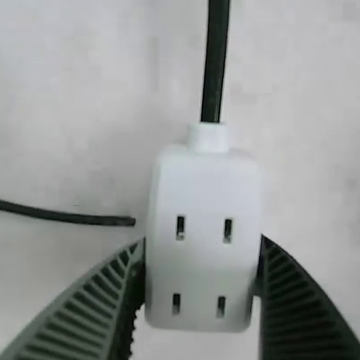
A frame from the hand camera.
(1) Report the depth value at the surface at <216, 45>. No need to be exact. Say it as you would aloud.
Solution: Ninety-eight millimetres.
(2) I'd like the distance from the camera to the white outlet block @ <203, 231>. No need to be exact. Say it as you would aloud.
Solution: One hundred four millimetres.
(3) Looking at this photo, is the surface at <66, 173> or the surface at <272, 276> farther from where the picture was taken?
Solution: The surface at <66, 173>.
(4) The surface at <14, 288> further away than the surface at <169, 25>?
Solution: Yes.
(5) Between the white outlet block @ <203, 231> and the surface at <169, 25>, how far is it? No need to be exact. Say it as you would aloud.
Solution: Sixty-four millimetres.
